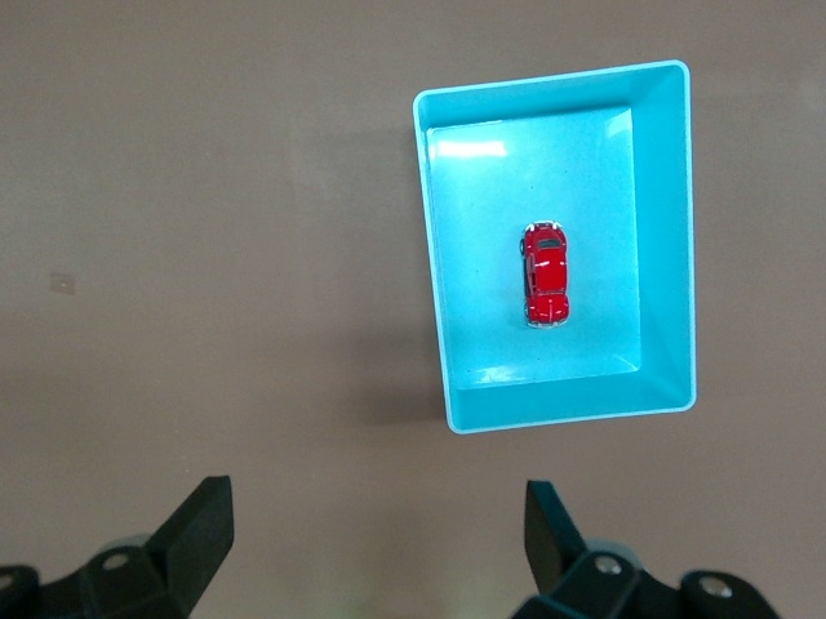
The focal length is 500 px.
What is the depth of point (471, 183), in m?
0.55
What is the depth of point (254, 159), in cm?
54.6
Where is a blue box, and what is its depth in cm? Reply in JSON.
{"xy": [586, 151], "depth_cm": 53.5}
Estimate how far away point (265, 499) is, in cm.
61.3
